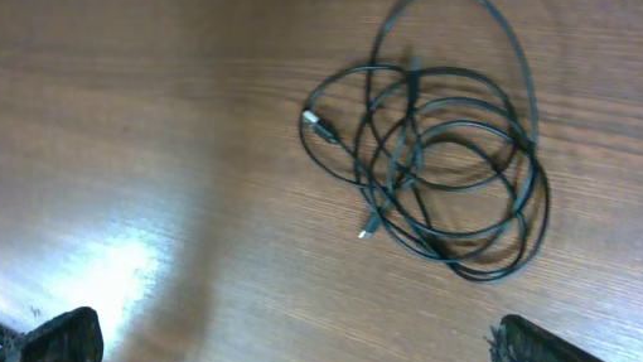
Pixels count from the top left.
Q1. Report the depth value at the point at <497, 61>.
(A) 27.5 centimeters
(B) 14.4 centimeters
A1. A

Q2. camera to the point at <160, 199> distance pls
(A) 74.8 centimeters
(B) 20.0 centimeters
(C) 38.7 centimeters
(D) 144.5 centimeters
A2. C

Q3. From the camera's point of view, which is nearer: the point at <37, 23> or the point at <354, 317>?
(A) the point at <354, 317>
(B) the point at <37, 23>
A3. A

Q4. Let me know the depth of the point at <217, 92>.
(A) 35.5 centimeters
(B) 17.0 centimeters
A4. A

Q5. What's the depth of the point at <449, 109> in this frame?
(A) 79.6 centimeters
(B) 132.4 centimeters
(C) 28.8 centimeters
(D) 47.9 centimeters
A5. C

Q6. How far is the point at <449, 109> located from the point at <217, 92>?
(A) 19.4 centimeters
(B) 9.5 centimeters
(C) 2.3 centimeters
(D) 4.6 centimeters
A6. A

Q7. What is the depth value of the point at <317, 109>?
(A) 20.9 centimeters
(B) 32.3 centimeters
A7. B

